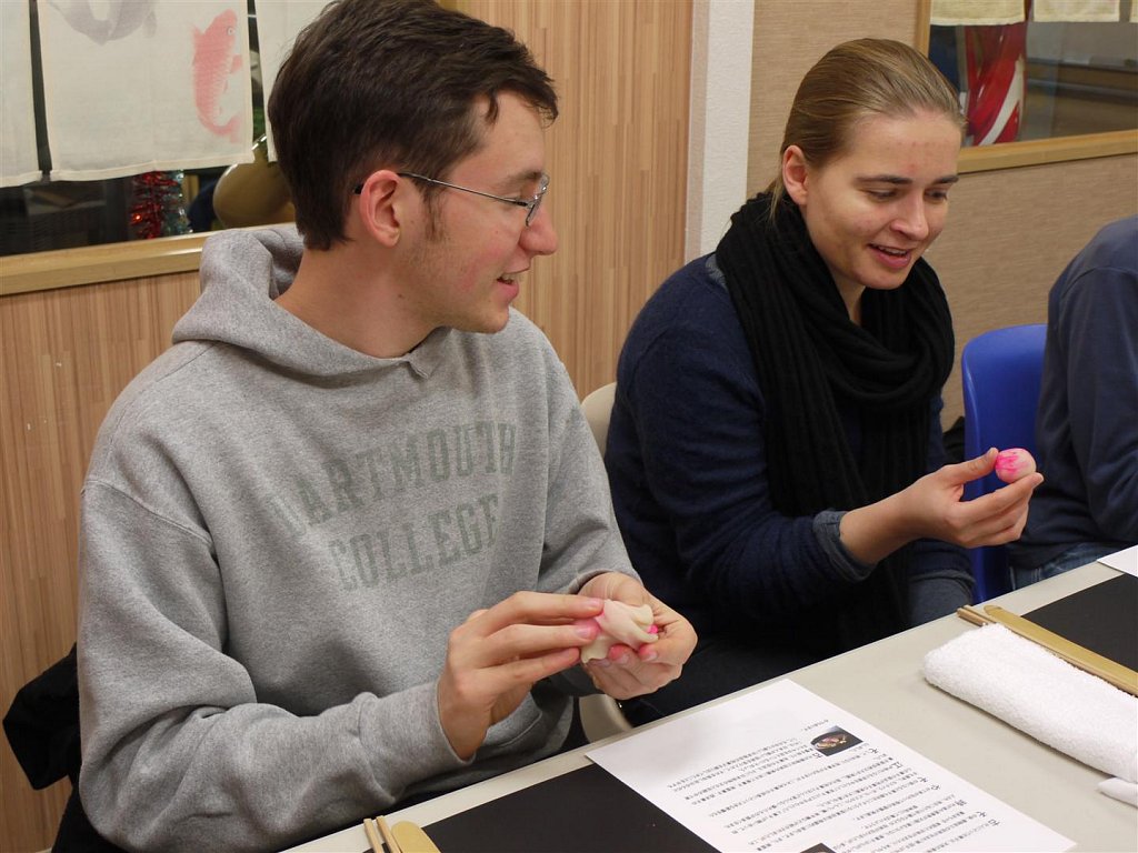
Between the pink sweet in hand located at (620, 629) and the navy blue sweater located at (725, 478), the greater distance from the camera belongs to the navy blue sweater.
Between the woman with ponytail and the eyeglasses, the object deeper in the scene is the woman with ponytail.
